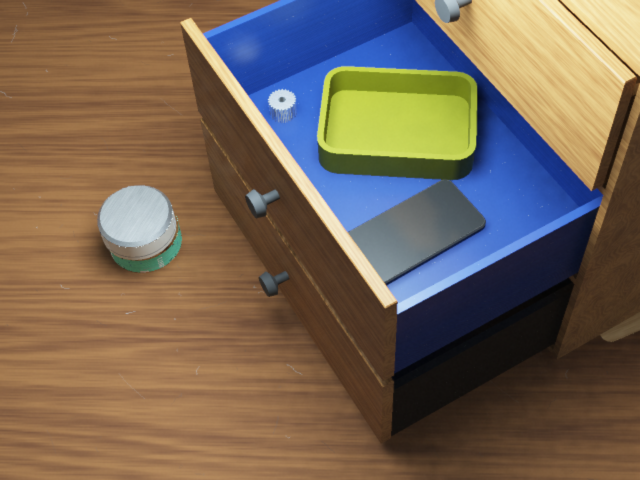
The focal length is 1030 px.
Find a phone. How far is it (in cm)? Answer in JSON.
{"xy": [417, 230], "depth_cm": 101.0}
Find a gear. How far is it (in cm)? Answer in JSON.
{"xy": [282, 106], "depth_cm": 108.9}
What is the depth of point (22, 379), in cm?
111.9
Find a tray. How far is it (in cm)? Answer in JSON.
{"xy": [398, 123], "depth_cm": 109.4}
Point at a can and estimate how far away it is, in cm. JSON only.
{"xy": [137, 222], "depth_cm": 114.4}
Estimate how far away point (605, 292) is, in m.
1.03
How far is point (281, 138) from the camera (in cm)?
109.2
